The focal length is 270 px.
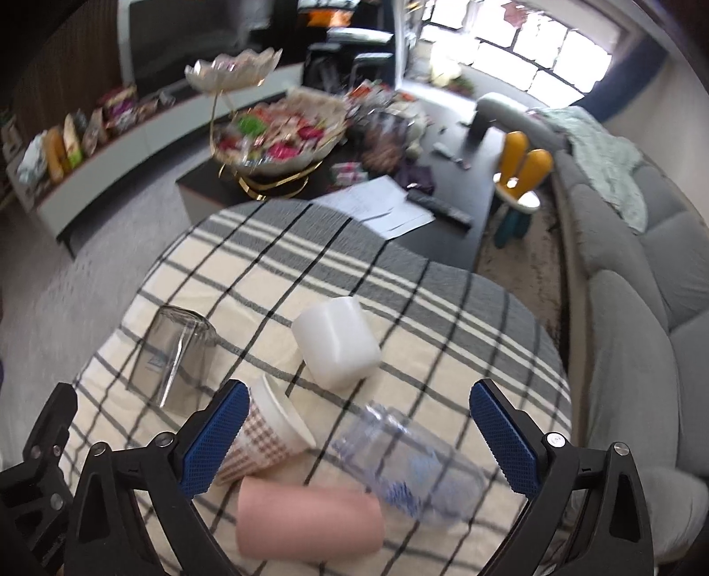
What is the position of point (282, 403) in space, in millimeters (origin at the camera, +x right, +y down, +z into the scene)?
(-60, 79, 202)

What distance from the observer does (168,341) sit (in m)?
0.194

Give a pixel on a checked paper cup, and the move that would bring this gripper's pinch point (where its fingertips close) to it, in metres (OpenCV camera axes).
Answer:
[262,439], offset (-0.069, 0.058, 0.039)

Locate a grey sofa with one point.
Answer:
[629, 284]

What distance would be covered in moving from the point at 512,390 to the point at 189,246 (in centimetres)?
44.6

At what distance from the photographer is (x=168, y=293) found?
0.896 feet

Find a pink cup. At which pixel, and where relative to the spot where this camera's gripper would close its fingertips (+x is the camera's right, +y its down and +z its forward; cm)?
(310, 519), offset (-3.4, 11.0, 1.3)

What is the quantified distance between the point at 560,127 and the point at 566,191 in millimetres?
875

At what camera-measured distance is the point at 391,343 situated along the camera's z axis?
0.285 metres

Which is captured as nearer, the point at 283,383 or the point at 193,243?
the point at 283,383

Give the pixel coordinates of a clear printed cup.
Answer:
(408, 470)

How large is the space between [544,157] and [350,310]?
1011 millimetres

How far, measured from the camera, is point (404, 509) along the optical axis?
0.163 metres

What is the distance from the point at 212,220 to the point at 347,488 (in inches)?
14.68

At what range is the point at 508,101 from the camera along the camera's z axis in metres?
1.624

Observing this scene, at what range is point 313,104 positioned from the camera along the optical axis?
1.702 ft

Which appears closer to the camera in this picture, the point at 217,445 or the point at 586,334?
the point at 217,445

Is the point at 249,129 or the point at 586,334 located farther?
the point at 586,334

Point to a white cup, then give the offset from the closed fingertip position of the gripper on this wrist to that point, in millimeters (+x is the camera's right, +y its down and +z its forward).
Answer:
[339, 348], offset (-16, -2, 89)

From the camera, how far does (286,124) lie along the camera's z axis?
0.496 metres

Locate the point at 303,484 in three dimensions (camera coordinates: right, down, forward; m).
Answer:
(-0.049, 0.161, 0.204)

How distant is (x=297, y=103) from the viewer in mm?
523
